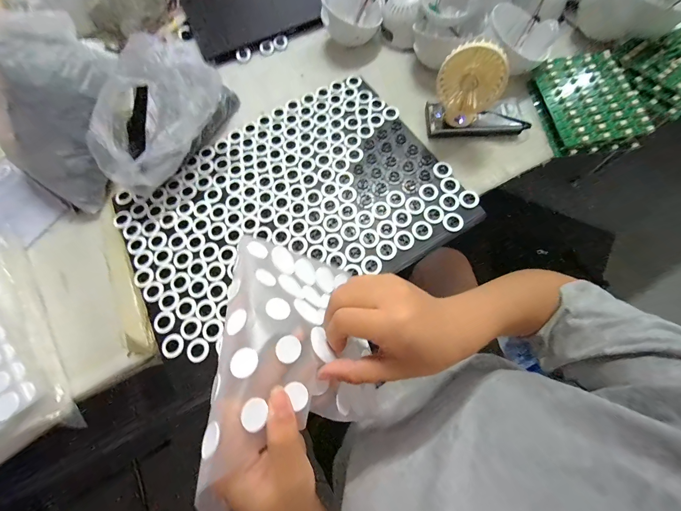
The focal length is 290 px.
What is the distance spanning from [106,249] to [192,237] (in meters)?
0.14

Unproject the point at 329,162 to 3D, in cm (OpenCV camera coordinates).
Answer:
(-1.9, -15.1, 47.4)

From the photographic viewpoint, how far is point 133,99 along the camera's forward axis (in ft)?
1.48

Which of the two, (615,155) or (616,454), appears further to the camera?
(615,155)

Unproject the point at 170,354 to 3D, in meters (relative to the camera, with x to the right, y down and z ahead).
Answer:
(-0.223, 0.129, 0.382)

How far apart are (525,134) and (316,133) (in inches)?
13.42

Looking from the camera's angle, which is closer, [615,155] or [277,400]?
[277,400]

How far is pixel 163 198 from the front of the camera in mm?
471

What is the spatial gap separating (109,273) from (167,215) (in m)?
0.12

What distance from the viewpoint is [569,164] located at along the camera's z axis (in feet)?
1.49

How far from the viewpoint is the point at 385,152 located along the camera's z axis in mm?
472

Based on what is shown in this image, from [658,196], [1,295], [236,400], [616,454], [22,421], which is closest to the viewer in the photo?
[236,400]

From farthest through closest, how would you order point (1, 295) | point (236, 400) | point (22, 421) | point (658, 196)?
point (658, 196) → point (1, 295) → point (22, 421) → point (236, 400)

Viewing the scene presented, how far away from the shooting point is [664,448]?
0.597 feet

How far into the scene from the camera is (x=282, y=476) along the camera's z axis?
0.568 ft

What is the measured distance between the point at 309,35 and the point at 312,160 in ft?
1.04

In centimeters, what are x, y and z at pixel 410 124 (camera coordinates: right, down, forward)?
(11.9, -22.4, 49.7)

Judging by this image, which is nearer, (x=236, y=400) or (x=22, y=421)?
(x=236, y=400)

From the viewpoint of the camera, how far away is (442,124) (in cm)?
47.4

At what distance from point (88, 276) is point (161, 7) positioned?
61.7 cm

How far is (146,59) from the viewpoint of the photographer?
0.37 meters

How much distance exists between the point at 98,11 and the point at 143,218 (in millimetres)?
500

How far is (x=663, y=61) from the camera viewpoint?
46.6cm
